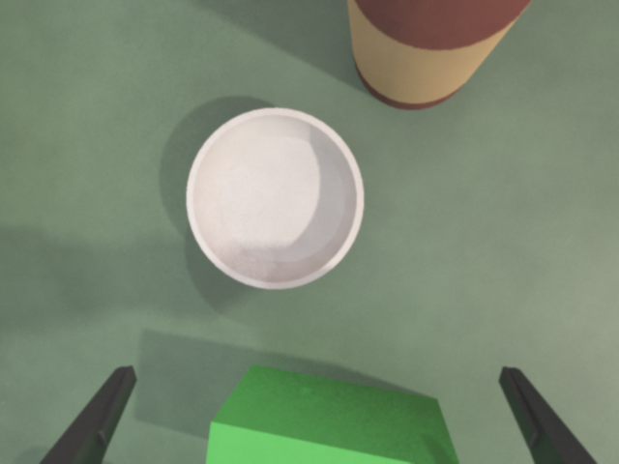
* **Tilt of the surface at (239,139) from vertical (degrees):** 22
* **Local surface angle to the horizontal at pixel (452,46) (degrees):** 90
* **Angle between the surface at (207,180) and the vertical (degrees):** 16
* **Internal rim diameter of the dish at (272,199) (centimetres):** 7.2
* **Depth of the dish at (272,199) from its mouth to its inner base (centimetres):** 2.1
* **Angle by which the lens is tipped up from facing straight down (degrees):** 9
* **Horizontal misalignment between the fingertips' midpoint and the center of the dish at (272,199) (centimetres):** 5.7
